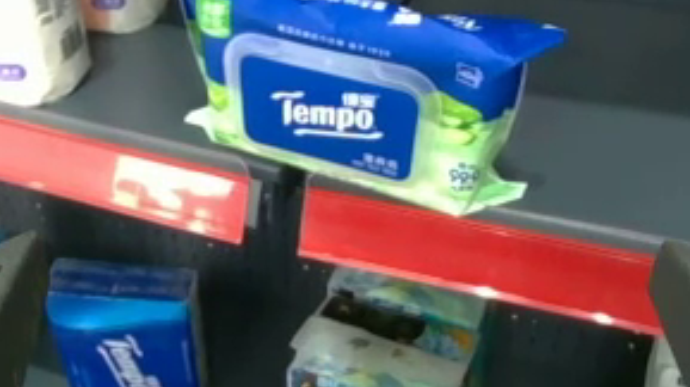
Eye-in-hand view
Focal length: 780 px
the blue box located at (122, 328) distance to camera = 64.9 cm
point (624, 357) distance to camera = 78.9 cm
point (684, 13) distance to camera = 58.5 cm
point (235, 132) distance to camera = 41.0 cm
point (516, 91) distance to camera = 36.7 cm
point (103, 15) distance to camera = 52.3 cm
